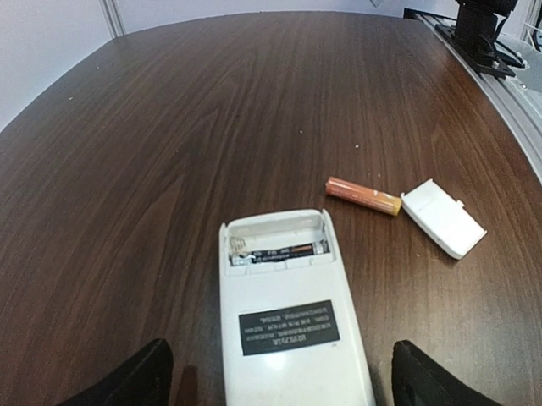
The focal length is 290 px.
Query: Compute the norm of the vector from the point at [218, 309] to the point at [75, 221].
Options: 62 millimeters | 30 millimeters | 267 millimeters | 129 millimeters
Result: 129 millimeters
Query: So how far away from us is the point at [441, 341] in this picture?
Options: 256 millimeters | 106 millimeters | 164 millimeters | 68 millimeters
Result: 106 millimeters
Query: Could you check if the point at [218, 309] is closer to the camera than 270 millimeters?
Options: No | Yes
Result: Yes
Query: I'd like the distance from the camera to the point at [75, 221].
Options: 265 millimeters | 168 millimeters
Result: 168 millimeters
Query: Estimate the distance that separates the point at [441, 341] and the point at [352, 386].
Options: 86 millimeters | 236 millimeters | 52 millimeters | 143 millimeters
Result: 52 millimeters
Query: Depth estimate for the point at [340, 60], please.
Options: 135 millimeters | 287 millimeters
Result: 287 millimeters
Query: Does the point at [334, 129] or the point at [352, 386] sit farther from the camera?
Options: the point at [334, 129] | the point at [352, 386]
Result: the point at [334, 129]
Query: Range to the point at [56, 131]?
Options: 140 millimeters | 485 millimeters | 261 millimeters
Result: 261 millimeters
